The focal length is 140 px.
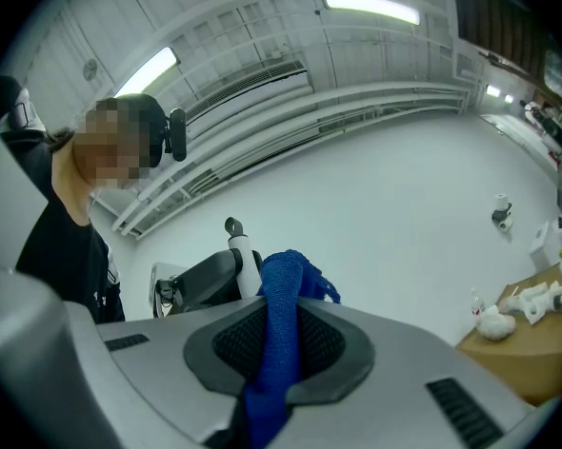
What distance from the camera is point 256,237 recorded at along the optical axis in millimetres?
1077

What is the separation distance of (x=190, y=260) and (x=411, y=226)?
68.82 inches

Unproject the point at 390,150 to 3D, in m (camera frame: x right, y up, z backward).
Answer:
(1.038, 0.716, -1.092)

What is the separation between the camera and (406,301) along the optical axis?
0.51 meters

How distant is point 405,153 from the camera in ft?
3.33

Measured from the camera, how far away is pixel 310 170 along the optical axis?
1287 millimetres

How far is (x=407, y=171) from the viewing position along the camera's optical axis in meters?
0.91

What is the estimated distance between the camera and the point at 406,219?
729 mm

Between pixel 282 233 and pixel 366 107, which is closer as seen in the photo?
pixel 282 233

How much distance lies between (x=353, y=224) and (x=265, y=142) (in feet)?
3.98

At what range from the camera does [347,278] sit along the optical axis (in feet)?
2.28

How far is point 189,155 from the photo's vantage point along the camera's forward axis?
123.0 centimetres

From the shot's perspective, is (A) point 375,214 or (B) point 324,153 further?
(B) point 324,153

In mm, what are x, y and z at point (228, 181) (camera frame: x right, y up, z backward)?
(-591, 485, -1530)

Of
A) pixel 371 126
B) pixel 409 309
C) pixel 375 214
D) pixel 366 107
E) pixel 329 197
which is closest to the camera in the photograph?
pixel 409 309

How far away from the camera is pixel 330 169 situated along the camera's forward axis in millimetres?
1210

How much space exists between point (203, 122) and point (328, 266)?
163.3cm

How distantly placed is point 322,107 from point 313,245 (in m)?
1.55

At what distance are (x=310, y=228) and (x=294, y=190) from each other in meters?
0.42

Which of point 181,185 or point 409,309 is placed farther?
point 181,185

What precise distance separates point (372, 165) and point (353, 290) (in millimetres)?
1044

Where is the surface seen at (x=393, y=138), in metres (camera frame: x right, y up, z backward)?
(1.205, 0.938, -1.172)

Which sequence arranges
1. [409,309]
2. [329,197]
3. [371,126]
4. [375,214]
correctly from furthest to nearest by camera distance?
[371,126], [329,197], [375,214], [409,309]
